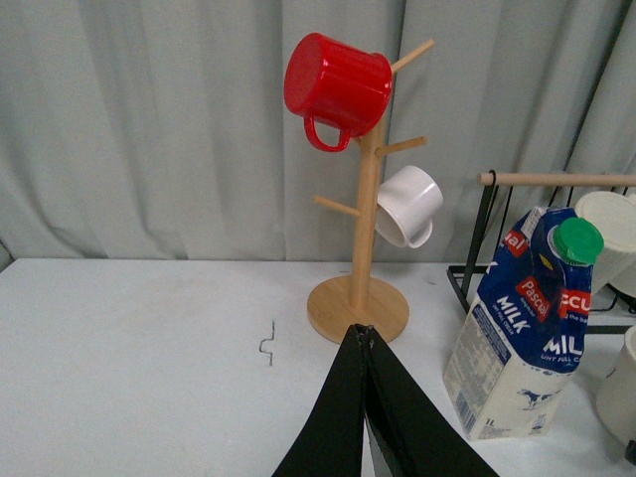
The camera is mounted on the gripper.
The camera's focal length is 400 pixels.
For my lab report, what is the width of the milk at (x=524, y=328) in inches? Answer: A gripper closing on the milk at (x=524, y=328) needs an opening of about 3.8 inches.
i need the depth for the milk at (x=524, y=328)
Answer in inches. Answer: Looking through the camera, the milk at (x=524, y=328) is about 12.0 inches away.
